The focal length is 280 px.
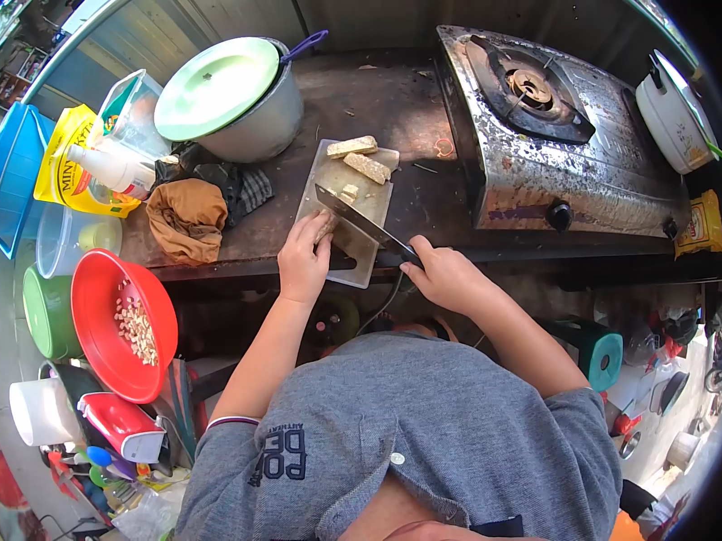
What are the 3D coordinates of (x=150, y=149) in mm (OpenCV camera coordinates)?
(-403, -244, 389)

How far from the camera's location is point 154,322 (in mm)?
353

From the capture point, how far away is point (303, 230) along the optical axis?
36.8 cm

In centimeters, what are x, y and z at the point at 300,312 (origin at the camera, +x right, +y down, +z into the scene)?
(-8.1, 5.8, 36.9)

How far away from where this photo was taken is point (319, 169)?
0.450m

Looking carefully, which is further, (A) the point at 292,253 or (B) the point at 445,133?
(B) the point at 445,133

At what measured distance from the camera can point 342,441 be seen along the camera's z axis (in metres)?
0.186

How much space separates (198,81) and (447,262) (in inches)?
19.58

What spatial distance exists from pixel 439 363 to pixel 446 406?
0.046m

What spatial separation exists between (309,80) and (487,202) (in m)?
0.437

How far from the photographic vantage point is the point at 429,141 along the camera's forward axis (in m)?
0.443

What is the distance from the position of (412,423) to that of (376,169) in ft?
1.200

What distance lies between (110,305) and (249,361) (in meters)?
0.500

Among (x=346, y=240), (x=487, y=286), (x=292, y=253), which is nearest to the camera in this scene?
(x=487, y=286)

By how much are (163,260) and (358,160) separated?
0.429m

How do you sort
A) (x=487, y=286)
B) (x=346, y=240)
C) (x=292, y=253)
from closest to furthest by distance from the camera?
(x=487, y=286), (x=292, y=253), (x=346, y=240)

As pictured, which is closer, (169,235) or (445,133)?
(169,235)

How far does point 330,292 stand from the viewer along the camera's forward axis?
3.571 ft

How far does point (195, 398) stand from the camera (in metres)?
0.517

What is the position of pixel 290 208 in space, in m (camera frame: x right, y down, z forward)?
(-0.117, -0.105, 0.447)

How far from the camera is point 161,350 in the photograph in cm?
36.2

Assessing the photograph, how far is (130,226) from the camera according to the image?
0.486 m
